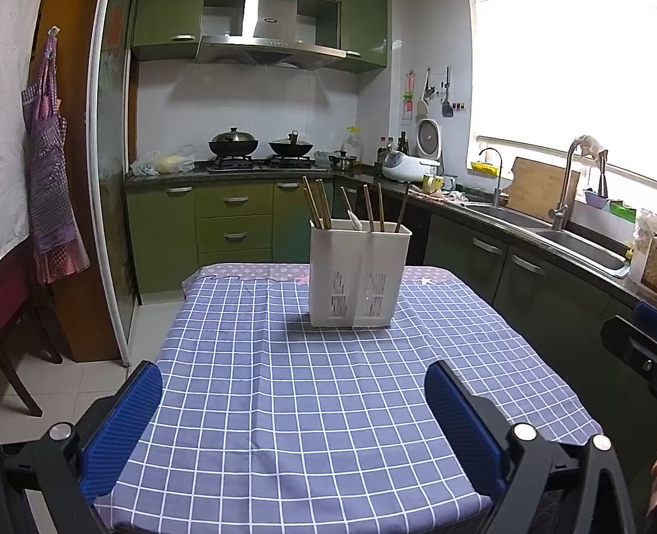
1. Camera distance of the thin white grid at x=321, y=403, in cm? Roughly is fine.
~35 cm.
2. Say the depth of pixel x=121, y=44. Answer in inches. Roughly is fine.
~46 in.
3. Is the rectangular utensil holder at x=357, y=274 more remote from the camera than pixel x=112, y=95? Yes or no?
No.
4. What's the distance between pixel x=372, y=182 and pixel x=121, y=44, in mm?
~1646 mm.
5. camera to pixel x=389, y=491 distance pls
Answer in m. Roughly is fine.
~0.24 m.
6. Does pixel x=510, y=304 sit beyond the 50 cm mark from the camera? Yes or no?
Yes.
